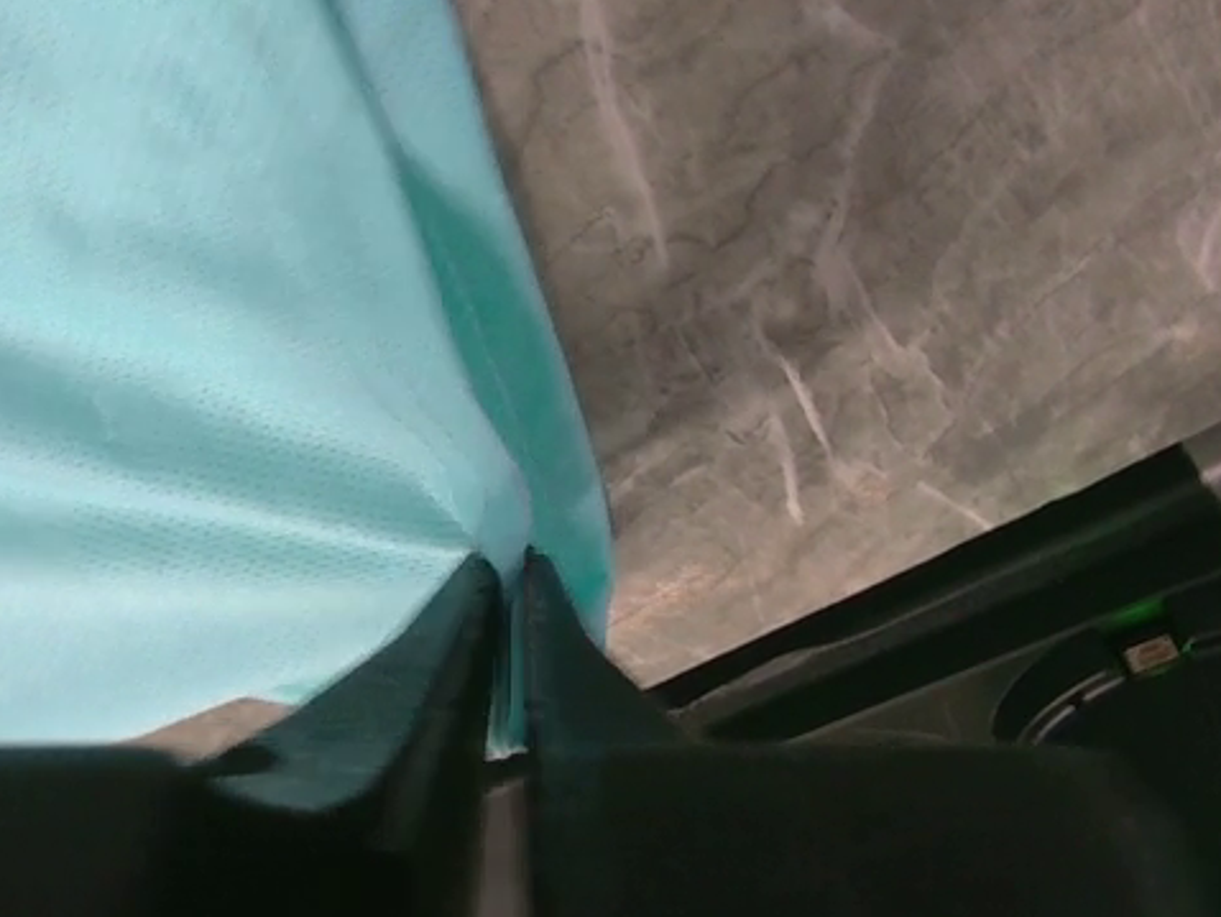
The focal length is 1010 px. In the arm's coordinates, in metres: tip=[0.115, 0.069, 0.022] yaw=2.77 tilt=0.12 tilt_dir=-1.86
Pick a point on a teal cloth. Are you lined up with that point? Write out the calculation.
Teal cloth: pixel (134, 363)
Where the gripper would land: (510, 537)
Error right in the image ≈ -0.051 m
Error up in the image ≈ 0.032 m
Image right, in the arm's axes = (cos(yaw), sin(yaw)) = (cos(2.77), sin(2.77)) = (-0.932, 0.363)
Image up, in the arm's axes = (-sin(yaw), cos(yaw)) = (-0.363, -0.932)
Move = error right · image right + error up · image up = -0.051 · (-0.932, 0.363) + 0.032 · (-0.363, -0.932) = (0.036, -0.048) m
New position = tip + move = (0.115, 0.069) + (0.036, -0.048) = (0.151, 0.021) m
Length of the move = √(0.036² + (-0.048)²) = 0.060 m
Lined up (within 0.02 m)? 0.060 ≥ 0.02, so no
